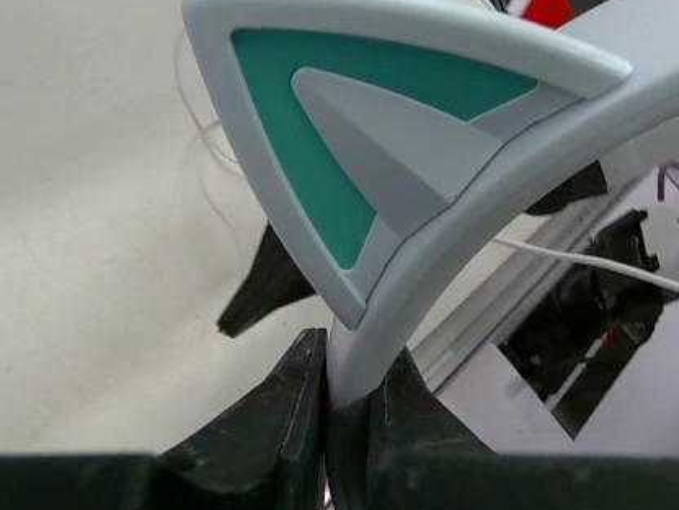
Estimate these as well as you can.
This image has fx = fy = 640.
depth from camera for pixel (358,56)
I need it in mm.

79 mm

Range to pixel (479,102) (mm)?

81 mm

Which of pixel (307,82) and pixel (206,165) is the camera farther from?

Pixel (206,165)

How far apart, point to point, are pixel (358,56) and pixel (286,5) (mm)?

11 mm

depth from camera for pixel (286,5)
I need it in mm.

73 mm

Find the distance between pixel (622,116) and the camera. I need it in mm.

76 mm

How far apart are pixel (479,102) and pixel (307,82) in real space, point to point (mm)?

22 mm

How far from the camera would you say pixel (307,219) is (mm)?

91 mm

